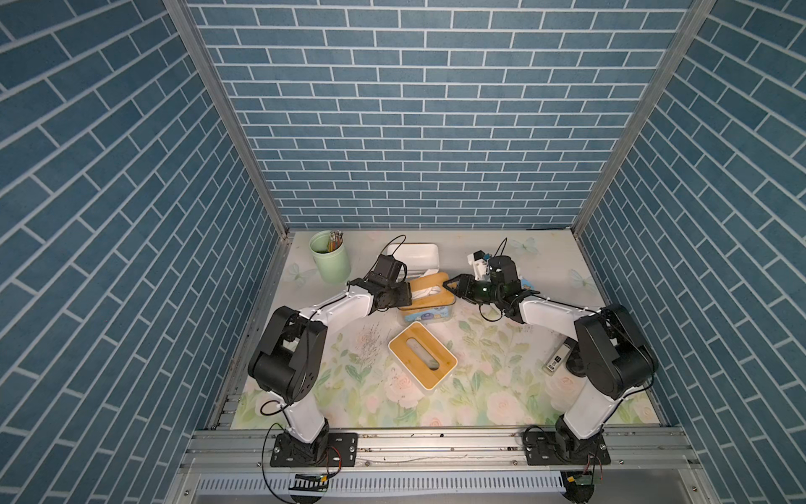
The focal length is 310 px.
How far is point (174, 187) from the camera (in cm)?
71.6
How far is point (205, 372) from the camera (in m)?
0.817
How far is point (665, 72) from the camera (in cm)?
80.6
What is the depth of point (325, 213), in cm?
121.1
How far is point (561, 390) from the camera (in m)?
0.851
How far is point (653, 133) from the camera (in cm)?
87.3
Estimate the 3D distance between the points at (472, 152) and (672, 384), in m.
0.859
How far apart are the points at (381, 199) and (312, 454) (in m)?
0.813
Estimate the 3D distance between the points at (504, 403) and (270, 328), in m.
0.633
